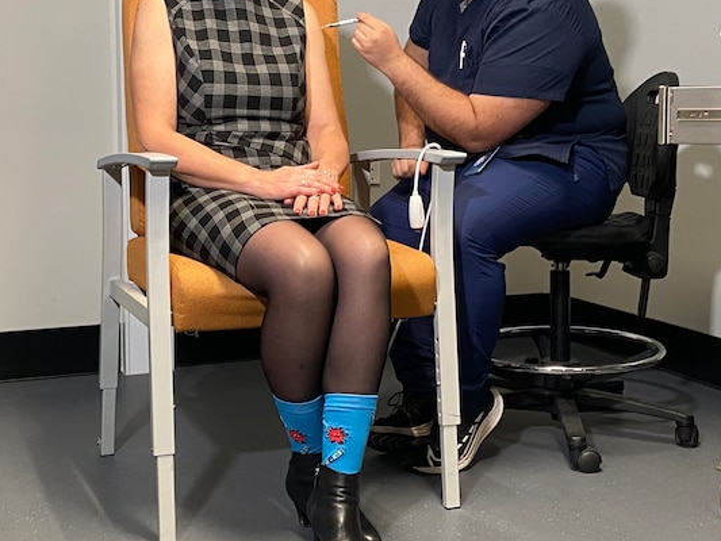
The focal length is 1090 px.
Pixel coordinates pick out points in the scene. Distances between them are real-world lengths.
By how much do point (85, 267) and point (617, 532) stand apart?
5.17 ft

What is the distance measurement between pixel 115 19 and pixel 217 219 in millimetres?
1190

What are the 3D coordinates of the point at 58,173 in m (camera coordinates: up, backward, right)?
(0.25, -2.76, -0.77)

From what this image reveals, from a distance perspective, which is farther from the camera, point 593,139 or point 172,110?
point 593,139

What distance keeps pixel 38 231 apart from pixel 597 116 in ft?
4.67

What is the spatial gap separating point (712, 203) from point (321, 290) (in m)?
1.40

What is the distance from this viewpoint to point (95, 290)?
2852 millimetres

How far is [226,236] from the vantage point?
1.74 m

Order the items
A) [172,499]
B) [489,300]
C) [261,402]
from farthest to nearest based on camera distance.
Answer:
[261,402] > [489,300] > [172,499]

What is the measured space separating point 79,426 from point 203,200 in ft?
2.60

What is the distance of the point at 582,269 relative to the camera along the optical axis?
327 centimetres

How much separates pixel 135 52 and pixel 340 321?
645 millimetres

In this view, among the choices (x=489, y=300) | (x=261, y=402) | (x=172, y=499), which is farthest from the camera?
(x=261, y=402)

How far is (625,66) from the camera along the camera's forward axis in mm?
2979

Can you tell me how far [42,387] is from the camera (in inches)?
107

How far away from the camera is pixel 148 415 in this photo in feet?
8.16

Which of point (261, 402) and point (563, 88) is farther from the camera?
point (261, 402)

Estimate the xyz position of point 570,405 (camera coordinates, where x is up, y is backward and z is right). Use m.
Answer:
(-0.28, -2.26, 0.43)

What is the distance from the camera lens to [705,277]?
9.00ft

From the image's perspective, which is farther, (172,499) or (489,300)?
(489,300)

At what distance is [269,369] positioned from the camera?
1.70 meters

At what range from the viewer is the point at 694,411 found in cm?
256

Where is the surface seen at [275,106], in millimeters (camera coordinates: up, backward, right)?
(303, -1999, -157)
